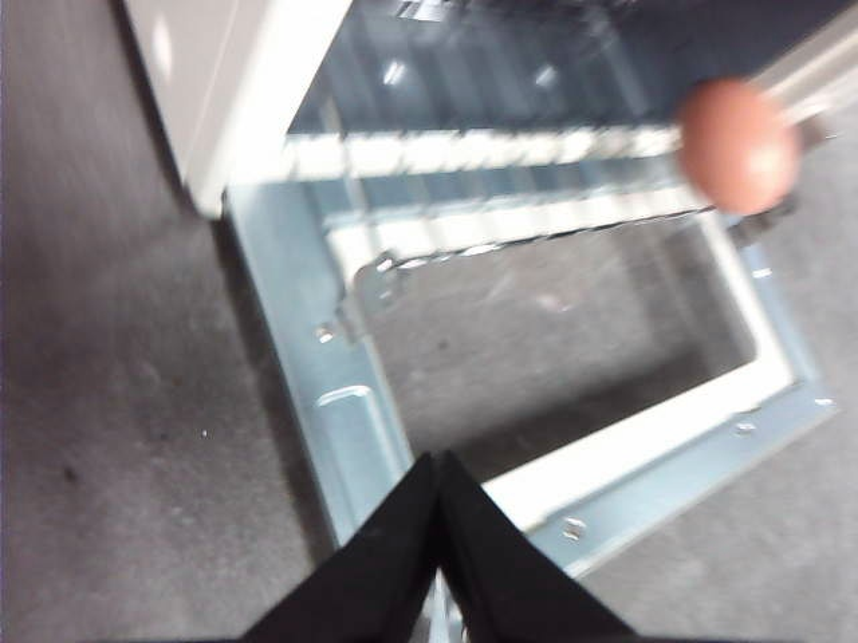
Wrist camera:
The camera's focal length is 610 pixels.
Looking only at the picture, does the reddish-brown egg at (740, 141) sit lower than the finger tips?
No.
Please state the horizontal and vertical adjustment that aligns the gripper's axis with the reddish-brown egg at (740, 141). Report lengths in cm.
Move the gripper 13.6 cm to the right and 5.1 cm up.
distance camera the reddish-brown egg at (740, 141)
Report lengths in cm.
Maybe 27.7 cm.
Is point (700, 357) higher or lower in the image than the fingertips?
In the image, point (700, 357) appears higher than the fingertips.
